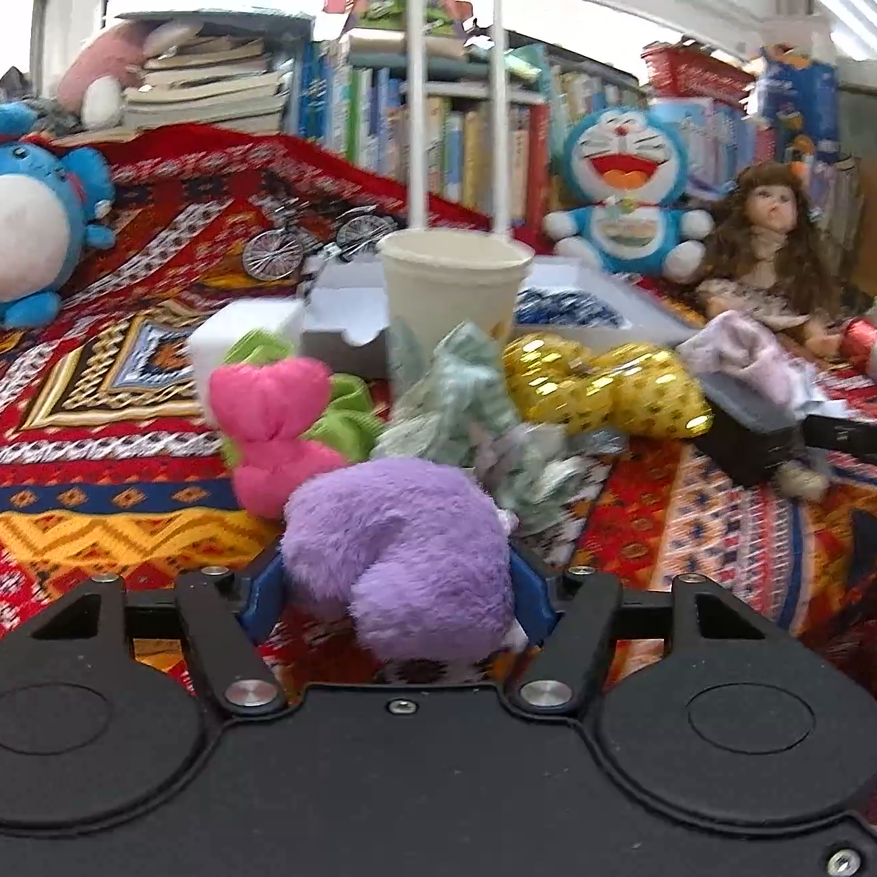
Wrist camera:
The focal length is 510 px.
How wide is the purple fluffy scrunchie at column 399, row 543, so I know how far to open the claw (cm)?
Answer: 5.7
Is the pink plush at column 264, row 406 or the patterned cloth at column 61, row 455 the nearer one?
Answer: pink plush
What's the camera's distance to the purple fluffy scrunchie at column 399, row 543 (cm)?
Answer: 12.2
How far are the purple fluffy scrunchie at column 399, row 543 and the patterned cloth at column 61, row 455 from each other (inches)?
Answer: 8.6
